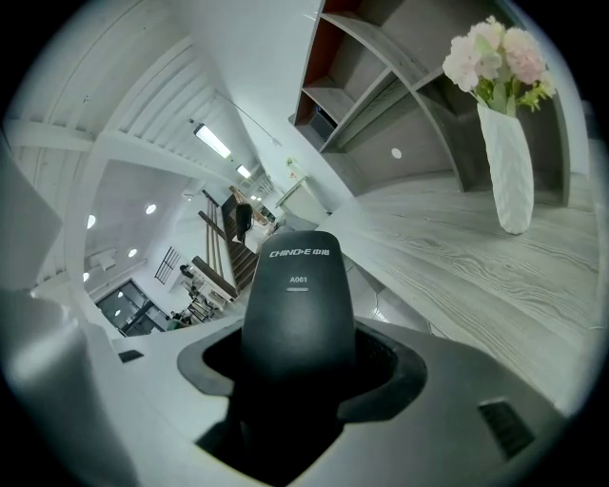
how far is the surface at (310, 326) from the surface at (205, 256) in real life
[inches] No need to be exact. About 156in apart.
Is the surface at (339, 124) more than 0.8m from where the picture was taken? nope
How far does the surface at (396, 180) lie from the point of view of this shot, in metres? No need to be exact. Roughly 0.57m.
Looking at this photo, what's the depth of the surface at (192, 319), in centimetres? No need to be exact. Looks like 383cm.
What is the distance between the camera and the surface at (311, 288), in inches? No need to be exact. Estimated at 3in.
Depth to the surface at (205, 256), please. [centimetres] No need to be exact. 320cm or so.
